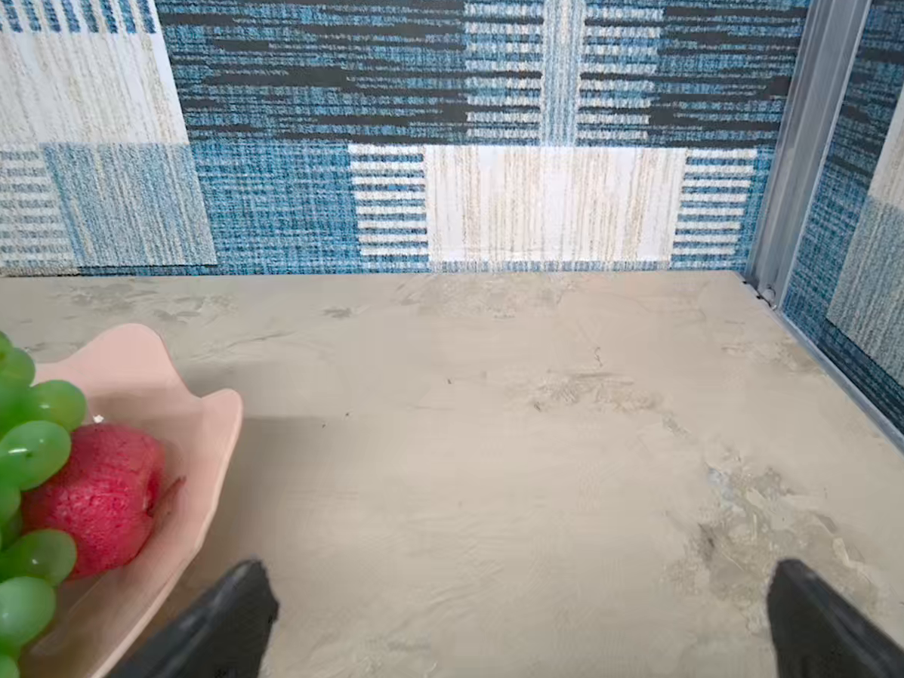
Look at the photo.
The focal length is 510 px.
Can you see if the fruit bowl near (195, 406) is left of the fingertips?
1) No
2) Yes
2) Yes
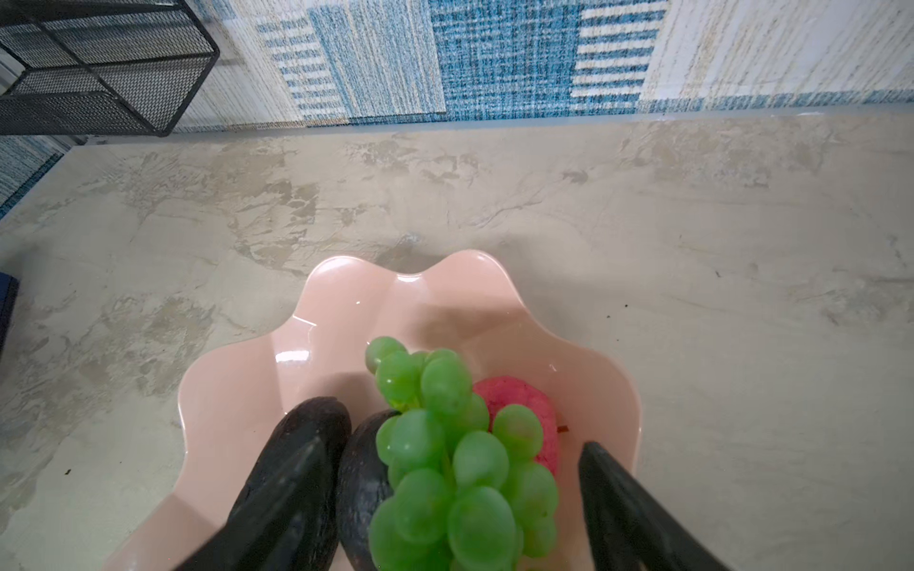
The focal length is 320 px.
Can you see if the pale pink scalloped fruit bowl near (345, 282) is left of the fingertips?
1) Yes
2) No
1) Yes
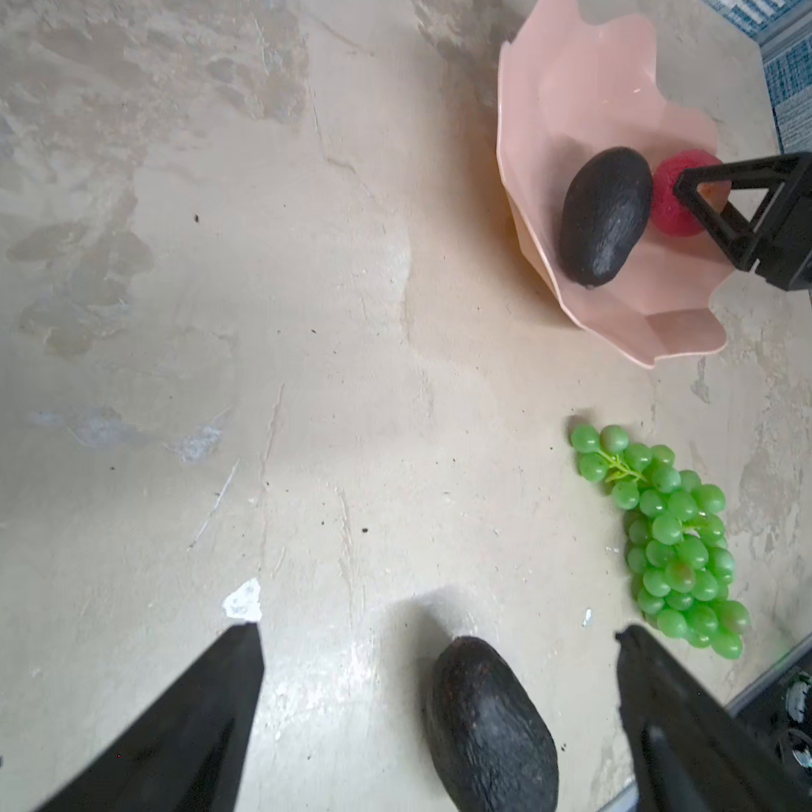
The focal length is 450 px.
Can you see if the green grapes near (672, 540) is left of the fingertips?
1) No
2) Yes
1) No
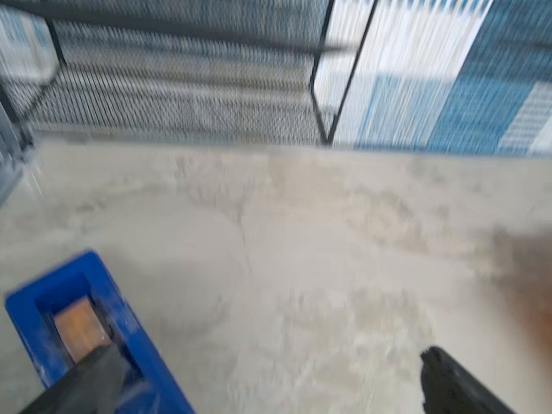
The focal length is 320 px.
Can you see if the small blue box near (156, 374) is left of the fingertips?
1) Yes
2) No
1) Yes
